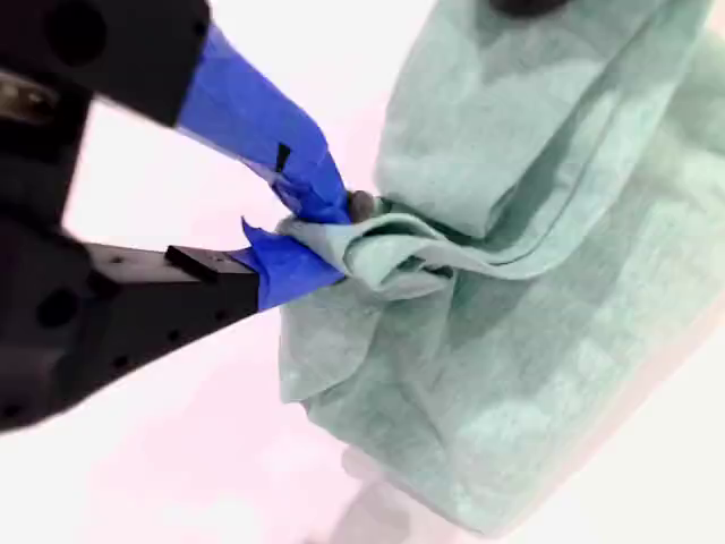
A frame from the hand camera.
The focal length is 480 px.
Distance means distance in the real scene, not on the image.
Q1. How far is it from the spot at pixel (696, 448) over to the spot at pixel (648, 382)? Tell me briefly.
A1. Around 23mm, point to point.

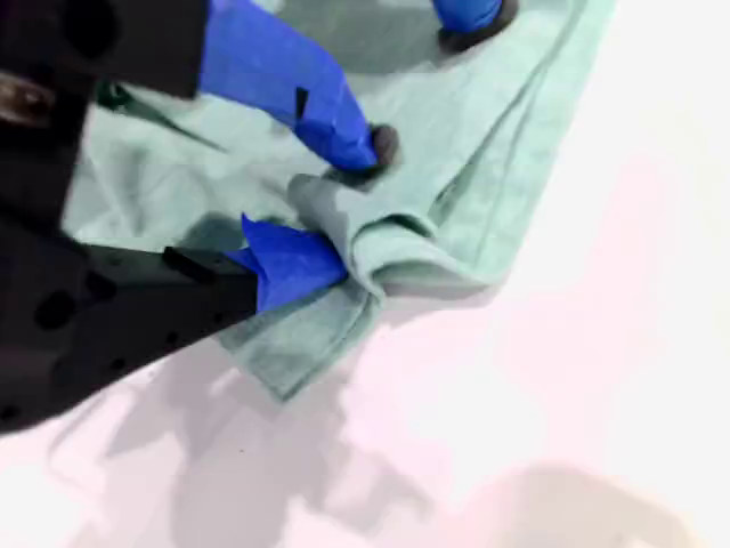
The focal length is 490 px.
Q2. How far is it from the spot at pixel (208, 383) over to the spot at pixel (29, 518)? Tell me briefly.
A2. Around 84mm, point to point.

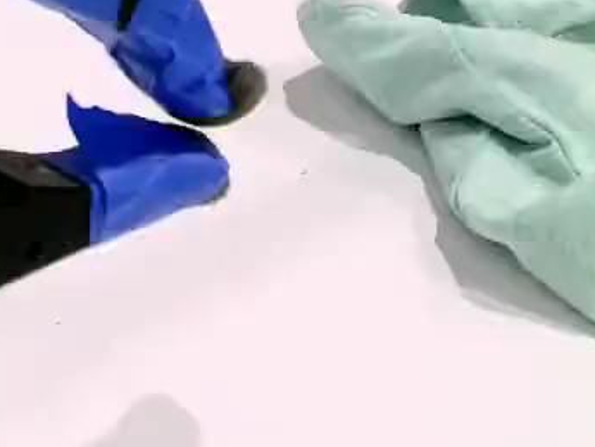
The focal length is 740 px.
Q3. How far is it from the spot at pixel (340, 411) over to the spot at pixel (554, 287)? Tell me briefly.
A3. Around 54mm, point to point.

